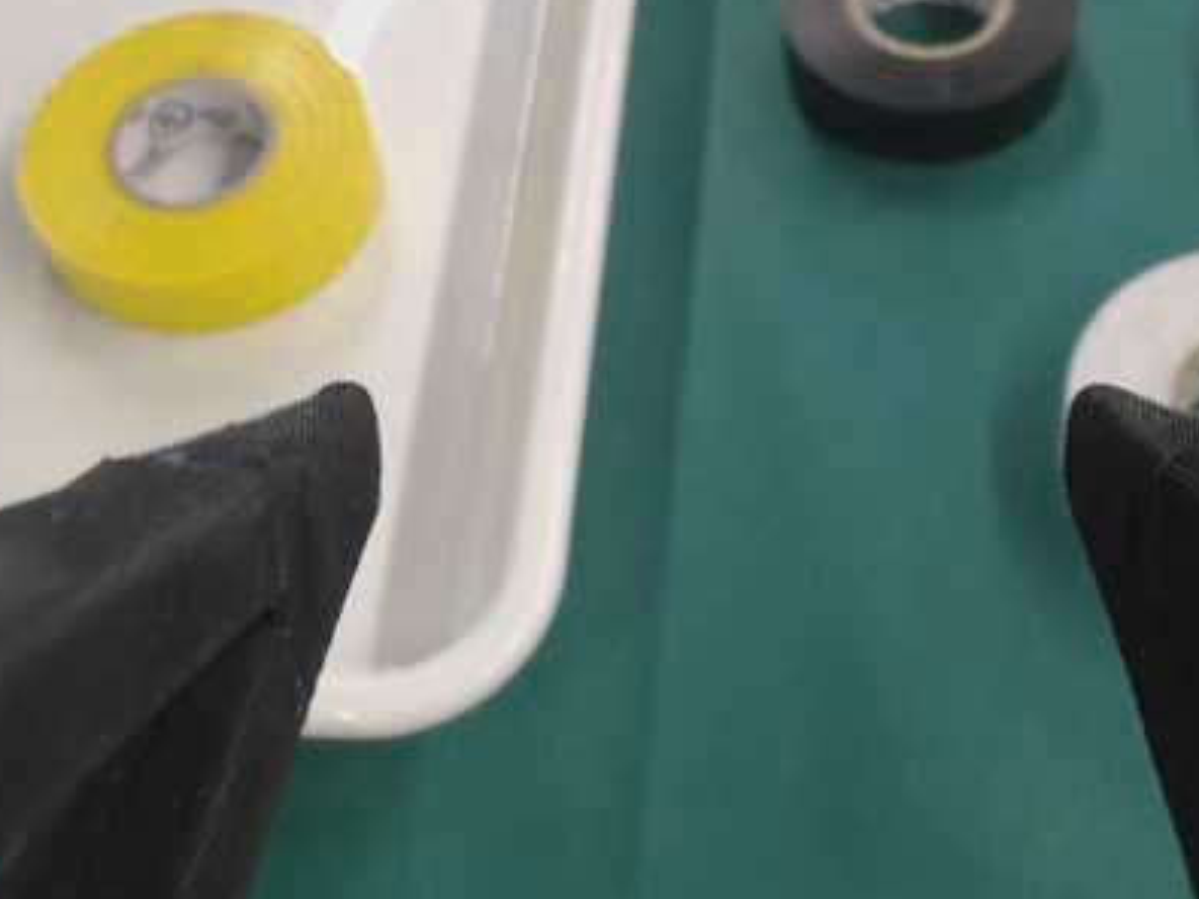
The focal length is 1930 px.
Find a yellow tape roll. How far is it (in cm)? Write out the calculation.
Location: (195, 165)
Edges: (35, 227), (366, 117)
Size in the image = sqrt((366 - 35)**2 + (227 - 117)**2) = 349 px
Real size ~ 7.3 cm
Depth = focal length * real size / size in the image = 1930 * 7.3 / 349 = 40.4 cm
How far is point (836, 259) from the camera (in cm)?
42.3
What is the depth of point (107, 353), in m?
0.415
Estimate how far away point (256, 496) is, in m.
0.133
